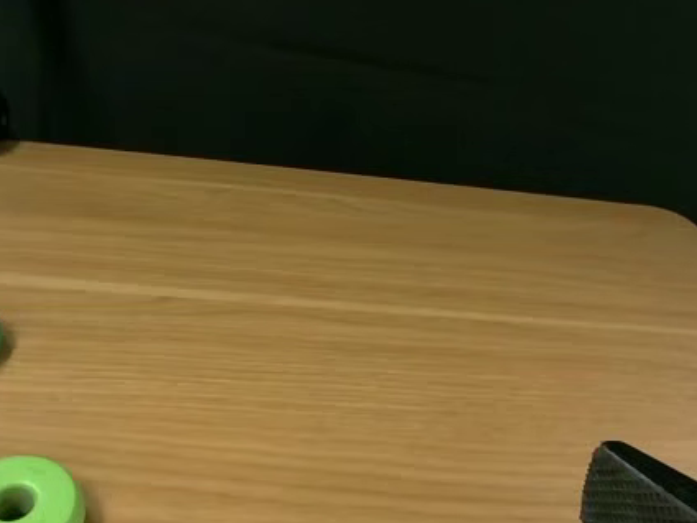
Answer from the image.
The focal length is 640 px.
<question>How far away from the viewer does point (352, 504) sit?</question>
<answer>29.7 centimetres.</answer>
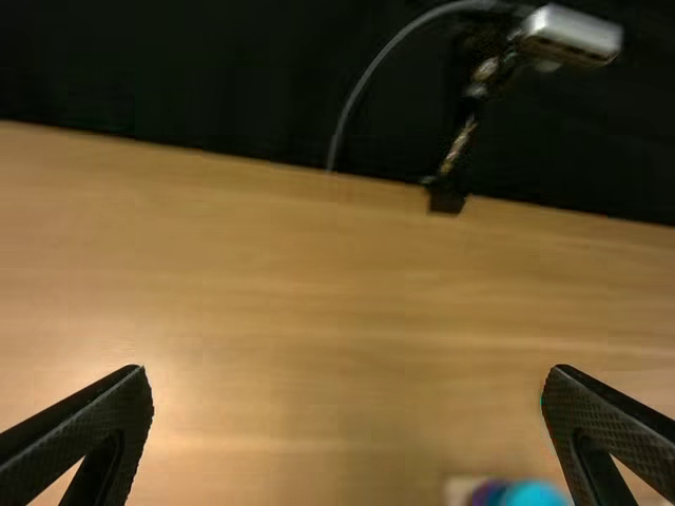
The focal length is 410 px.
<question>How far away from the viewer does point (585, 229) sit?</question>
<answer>62.3 centimetres.</answer>
